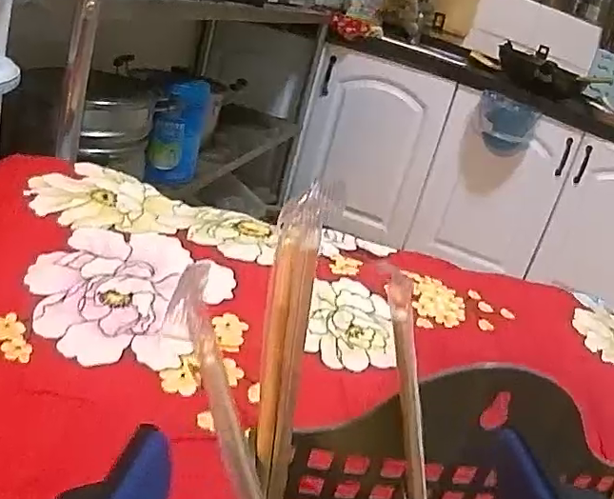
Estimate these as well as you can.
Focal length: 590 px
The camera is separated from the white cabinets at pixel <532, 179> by 170 centimeters.
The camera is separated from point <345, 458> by 21 centimeters.
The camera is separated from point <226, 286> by 48 centimeters.
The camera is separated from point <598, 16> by 198 centimeters.
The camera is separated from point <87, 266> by 45 centimeters.
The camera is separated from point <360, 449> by 21 centimeters.
